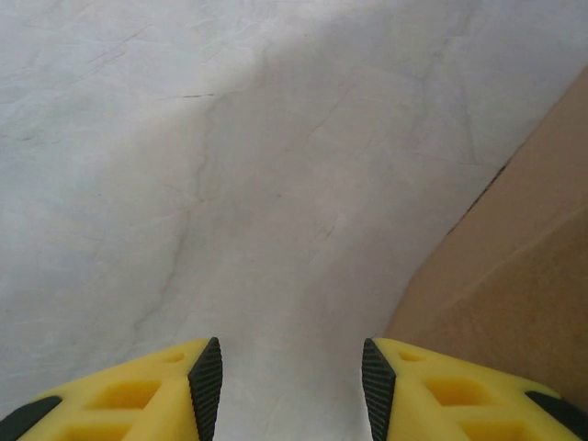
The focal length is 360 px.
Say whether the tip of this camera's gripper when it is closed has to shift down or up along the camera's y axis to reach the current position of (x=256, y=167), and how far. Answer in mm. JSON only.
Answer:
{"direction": "up", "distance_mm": 66}

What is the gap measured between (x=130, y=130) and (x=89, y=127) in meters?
0.022

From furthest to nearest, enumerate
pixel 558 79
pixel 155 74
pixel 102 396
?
pixel 558 79
pixel 155 74
pixel 102 396

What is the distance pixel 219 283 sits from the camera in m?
0.179

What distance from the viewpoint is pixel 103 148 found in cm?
19.5

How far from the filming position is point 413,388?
0.064m

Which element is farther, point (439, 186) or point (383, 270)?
point (439, 186)

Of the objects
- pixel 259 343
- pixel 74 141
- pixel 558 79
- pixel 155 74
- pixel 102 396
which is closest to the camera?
pixel 102 396

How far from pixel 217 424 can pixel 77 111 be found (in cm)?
17.9

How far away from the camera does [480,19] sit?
0.286m

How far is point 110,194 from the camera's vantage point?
186mm

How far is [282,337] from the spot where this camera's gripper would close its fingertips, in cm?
8.5

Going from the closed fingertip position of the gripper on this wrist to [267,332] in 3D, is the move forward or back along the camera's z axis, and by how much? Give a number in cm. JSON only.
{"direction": "forward", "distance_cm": 8.2}

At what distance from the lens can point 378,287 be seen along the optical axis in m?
0.192

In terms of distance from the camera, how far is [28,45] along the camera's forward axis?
21.0 centimetres

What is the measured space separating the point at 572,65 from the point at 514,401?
0.330 m

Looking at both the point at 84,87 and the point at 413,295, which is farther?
the point at 84,87

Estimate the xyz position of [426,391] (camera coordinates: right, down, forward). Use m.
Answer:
(0.024, 0.030, 0.063)

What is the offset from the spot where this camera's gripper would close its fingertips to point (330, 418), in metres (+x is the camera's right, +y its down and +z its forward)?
(0.018, 0.056, 0.073)

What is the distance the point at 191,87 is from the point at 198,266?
0.111 m

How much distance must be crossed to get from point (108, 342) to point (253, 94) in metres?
0.159

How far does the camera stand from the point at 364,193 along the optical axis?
21.1 cm

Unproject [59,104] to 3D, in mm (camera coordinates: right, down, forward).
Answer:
(-128, -66, 200)

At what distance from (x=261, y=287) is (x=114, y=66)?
0.159 m

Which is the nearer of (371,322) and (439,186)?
(371,322)

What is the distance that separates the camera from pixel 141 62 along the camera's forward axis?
0.717 feet

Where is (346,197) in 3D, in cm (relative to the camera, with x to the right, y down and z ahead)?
(3.3, -1.4, 20.8)
